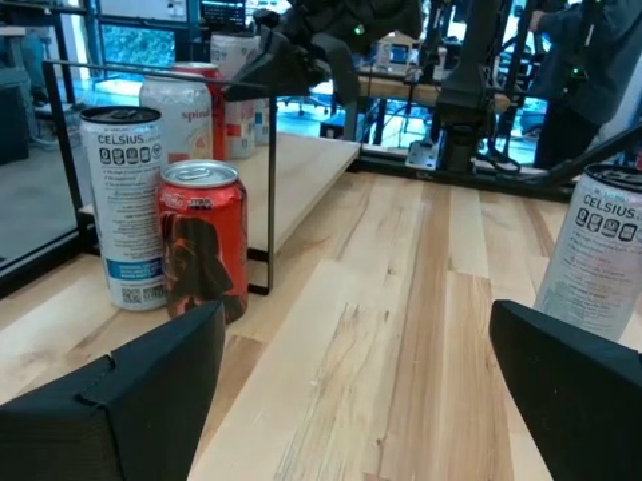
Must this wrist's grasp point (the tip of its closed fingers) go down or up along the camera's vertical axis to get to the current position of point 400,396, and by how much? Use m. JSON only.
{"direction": "down", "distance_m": 0.094}

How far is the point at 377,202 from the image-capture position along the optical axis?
0.649m

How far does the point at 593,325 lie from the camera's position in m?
0.290

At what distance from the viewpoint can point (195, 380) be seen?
8.7 centimetres

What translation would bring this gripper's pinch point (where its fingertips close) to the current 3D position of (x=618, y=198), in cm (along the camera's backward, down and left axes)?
(-14.7, -4.5, -16.7)

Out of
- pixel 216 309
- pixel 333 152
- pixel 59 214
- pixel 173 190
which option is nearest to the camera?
pixel 216 309

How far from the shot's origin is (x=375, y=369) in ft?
1.106

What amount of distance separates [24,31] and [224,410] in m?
4.132

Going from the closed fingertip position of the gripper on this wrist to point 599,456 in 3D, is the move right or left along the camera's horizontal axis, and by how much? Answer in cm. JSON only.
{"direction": "right", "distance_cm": 3.7}

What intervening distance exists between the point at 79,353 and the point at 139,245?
0.093m

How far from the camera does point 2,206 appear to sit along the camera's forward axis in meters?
2.336

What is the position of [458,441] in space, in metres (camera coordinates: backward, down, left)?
(-0.283, 0.133, -0.090)

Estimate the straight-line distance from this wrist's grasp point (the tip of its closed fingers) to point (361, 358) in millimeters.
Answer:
248

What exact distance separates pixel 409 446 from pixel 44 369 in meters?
0.259

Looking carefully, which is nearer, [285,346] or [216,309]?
[216,309]

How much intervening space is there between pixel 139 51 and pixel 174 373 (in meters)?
3.930

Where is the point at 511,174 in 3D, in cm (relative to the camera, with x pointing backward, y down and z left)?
(-74.5, -11.4, -32.7)

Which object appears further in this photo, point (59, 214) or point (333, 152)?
point (59, 214)

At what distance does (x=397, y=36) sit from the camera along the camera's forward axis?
1.514 ft

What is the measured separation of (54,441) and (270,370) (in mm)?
289

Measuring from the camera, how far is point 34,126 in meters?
3.356

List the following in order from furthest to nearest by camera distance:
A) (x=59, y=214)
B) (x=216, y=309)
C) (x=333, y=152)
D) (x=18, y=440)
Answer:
(x=59, y=214)
(x=333, y=152)
(x=216, y=309)
(x=18, y=440)

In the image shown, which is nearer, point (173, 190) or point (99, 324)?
point (173, 190)

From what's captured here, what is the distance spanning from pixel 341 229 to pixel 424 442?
310 millimetres

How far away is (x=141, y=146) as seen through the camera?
0.292 meters

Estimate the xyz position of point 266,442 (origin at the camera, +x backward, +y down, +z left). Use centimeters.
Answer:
(-27.0, 12.7, 3.4)

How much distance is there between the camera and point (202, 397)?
0.090 m
